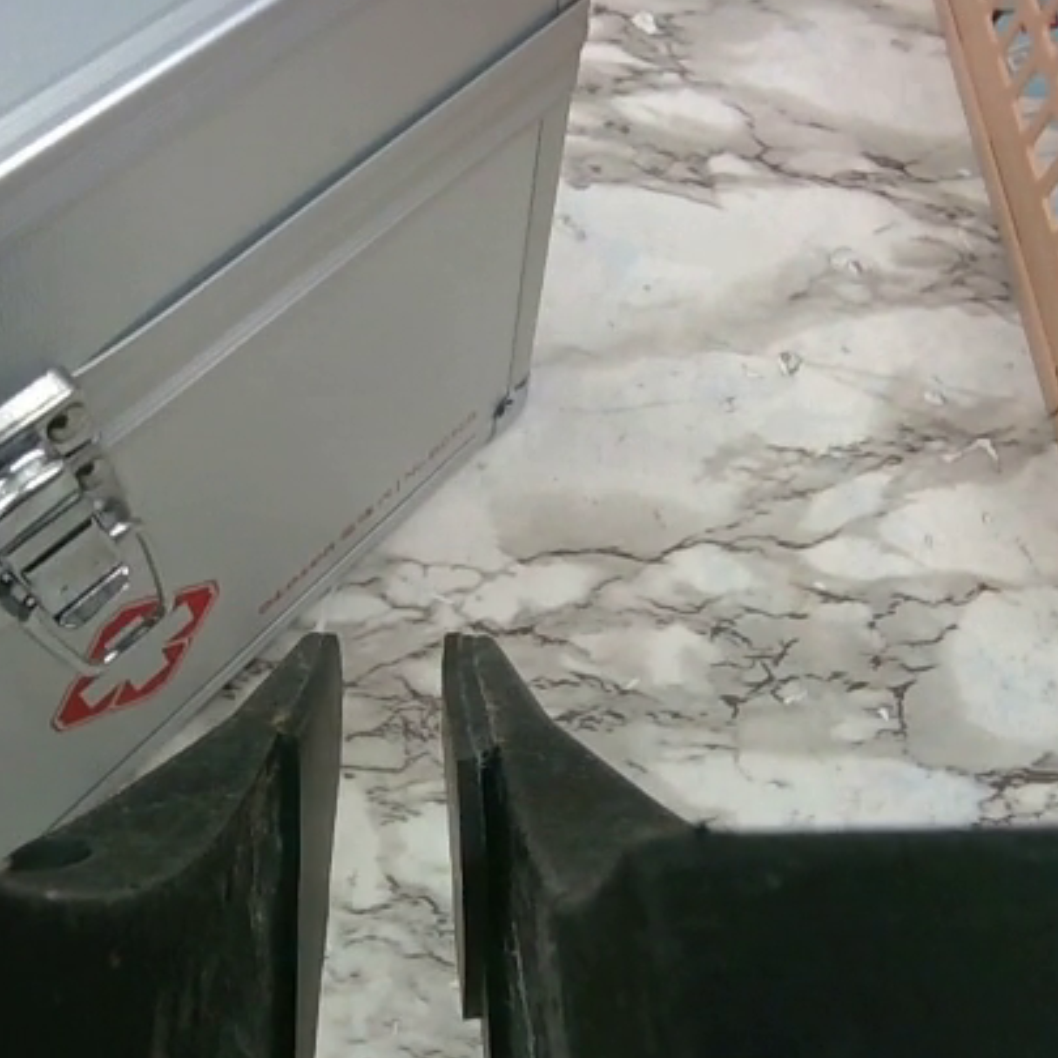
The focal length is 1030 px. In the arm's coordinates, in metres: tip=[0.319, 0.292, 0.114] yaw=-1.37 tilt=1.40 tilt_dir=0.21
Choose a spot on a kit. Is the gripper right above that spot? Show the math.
Kit: at (71, 275)
Where the gripper would land: (410, 823)
Gap right in the image ≈ -0.037 m
Gap up in the image ≈ 0.032 m
Image right, in the arm's axes = (cos(yaw), sin(yaw)) = (cos(-1.37), sin(-1.37)) = (0.199, -0.980)
Image up, in the arm's axes = (-sin(yaw), cos(yaw)) = (0.980, 0.199)
Move = gap right × image right + gap up × image up = -0.037 × (0.199, -0.980) + 0.032 × (0.980, 0.199) = (0.024, 0.043) m
New position = tip + move = (0.319, 0.292) + (0.024, 0.043) = (0.343, 0.335) m
Length of the move = √(0.024² + 0.043²) = 0.049 m
Lined up (within 0.02 m)? 0.049 ≥ 0.02, so no
